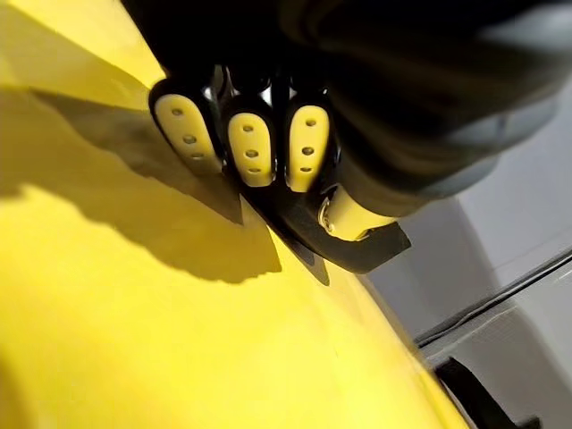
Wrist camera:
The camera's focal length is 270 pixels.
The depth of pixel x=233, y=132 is 8 cm.
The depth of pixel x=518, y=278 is 68 cm.
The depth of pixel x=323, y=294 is 15 cm.
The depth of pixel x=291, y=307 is 11 cm.
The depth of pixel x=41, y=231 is 5 cm.
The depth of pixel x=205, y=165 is 10 cm.
